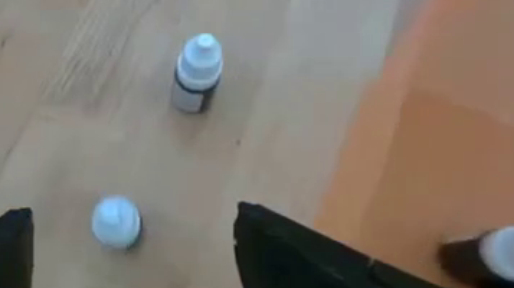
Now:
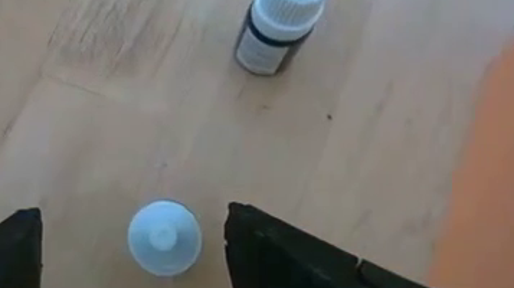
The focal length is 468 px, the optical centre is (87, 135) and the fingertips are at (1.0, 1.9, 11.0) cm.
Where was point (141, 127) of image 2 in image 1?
[105, 150]
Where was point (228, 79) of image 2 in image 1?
[167, 116]
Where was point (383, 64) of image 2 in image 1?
[275, 104]
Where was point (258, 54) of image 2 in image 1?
[184, 98]
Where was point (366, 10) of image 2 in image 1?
[264, 65]
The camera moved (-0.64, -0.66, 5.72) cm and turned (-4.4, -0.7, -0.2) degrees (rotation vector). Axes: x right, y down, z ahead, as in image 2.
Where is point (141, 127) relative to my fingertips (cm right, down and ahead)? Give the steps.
Same point in image 1: (105, 150)
Lens distortion: small
With the camera's turn undone = (105, 150) rotated by (4.4, 0.7, 0.2) degrees = (111, 114)
Disparity in x = 111 − 141 = -30 px
Pixels from centre = 111 − 87 = 24 px
Depth = (focal length × move right − pixels from centre × move ahead) / disparity = (468 × (-0.64) − 24 × 5.72) / (-30) = (-299.52 − 137.28) / (-30) = -436.8 / (-30) = 14.6 cm
Right of the camera = (x − centre x) × depth / focal length = (141 − 87) × 14.6 / 468 = 1.7 cm
Down from the camera = (y − centre y) × depth / focal length = (127 − 135) × 14.6 / 468 = -0.2 cm
Offset = (right, down, depth) − fingertips = (1.7, -0.2, 14.6) − (1.0, 1.9, 11.0) = (0.7, -2.1, 3.6) cm
If I closed now, would that point be between the fingertips? no
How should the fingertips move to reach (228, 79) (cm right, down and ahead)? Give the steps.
Same point in image 1: (167, 116)
Lens distortion: small
With the camera's turn undone = (167, 116) rotated by (4.4, 0.7, 0.2) degrees = (174, 80)
Disparity in x = 174 − 228 = -54 px
Pixels from centre = 174 − 87 = 87 px
Depth = (focal length × move right − pixels from centre × move ahead) / disparity = (468 × (-0.64) − 87 × 5.72) / (-54) = (-299.52 − 497.64) / (-54) = -797.16 / (-54) = 14.8 cm
Right of the camera = (x − centre x) × depth / focal length = (228 − 87) × 14.8 / 468 = 4.5 cm
Down from the camera = (y − centre y) × depth / focal length = (79 − 135) × 14.8 / 468 = -1.8 cm
Offset = (right, down, depth) − fingertips = (4.5, -1.8, 14.8) − (1.0, 1.9, 11.0) = (3.5, -3.7, 3.8) cm
If I closed now, would that point be between the fingertips? no
